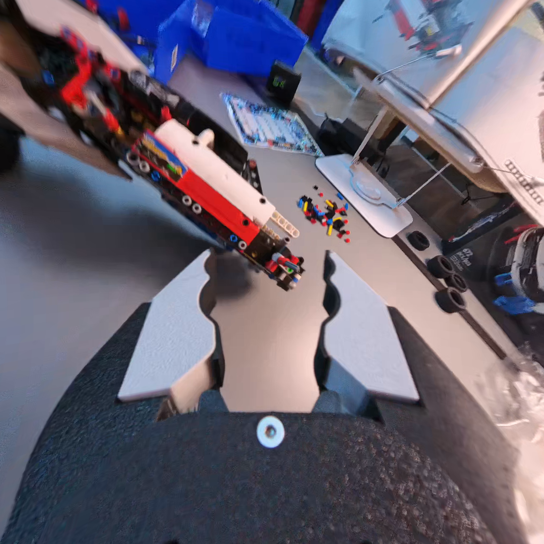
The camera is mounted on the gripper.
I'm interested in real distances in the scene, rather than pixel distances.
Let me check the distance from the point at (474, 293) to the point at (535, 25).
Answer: 0.401 metres
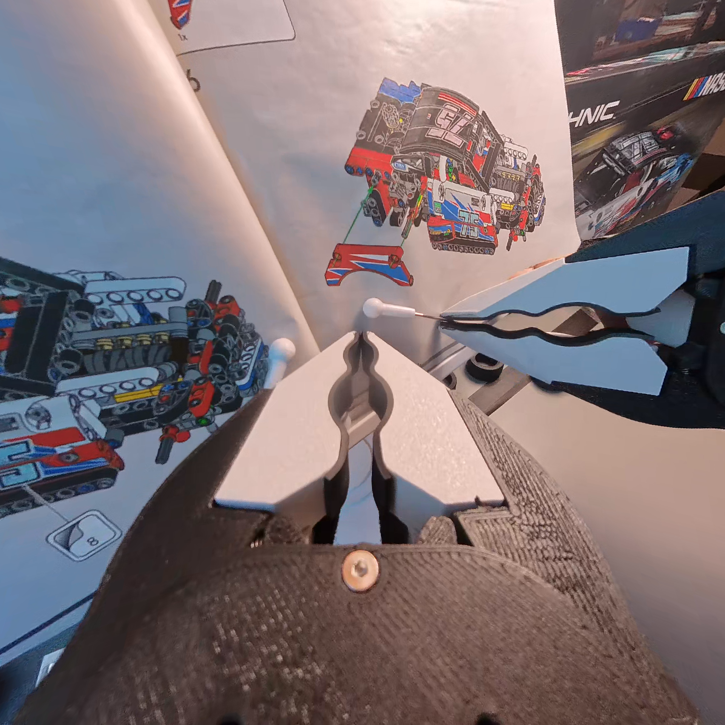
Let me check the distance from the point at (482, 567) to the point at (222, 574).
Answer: 0.043 metres
